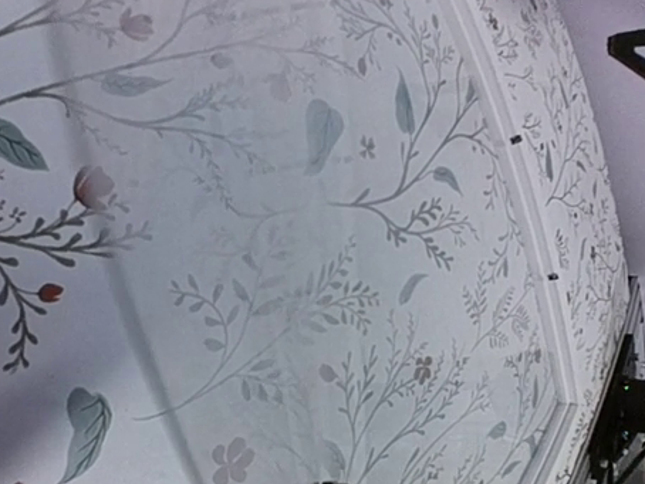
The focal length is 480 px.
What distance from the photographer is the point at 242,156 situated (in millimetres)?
155

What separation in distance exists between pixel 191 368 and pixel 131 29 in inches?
4.10

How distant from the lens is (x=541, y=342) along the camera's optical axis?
315mm

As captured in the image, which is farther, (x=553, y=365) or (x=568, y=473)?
(x=568, y=473)

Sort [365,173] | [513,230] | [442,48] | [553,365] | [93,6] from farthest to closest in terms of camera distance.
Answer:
[553,365]
[513,230]
[442,48]
[365,173]
[93,6]

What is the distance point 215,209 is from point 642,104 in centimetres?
55.5

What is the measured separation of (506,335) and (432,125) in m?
0.134

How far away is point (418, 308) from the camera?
214mm

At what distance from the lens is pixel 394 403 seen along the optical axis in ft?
0.647

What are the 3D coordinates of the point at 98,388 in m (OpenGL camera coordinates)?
(-0.060, -0.039, -0.115)

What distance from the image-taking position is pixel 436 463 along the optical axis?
0.217m

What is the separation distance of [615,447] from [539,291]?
0.269 meters

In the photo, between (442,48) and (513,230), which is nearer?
(442,48)

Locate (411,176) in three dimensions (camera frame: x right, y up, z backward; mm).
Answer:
(41, 30, -219)

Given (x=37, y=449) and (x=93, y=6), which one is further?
(x=93, y=6)

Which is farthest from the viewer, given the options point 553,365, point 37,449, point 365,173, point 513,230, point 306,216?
point 553,365

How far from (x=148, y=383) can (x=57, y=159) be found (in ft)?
0.218

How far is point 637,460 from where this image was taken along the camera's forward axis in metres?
0.429

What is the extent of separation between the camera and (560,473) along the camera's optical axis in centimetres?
34.3

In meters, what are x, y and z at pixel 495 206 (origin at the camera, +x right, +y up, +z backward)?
(0.103, 0.022, -0.277)

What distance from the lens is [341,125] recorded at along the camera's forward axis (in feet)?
0.622

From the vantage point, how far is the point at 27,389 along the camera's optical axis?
102 mm
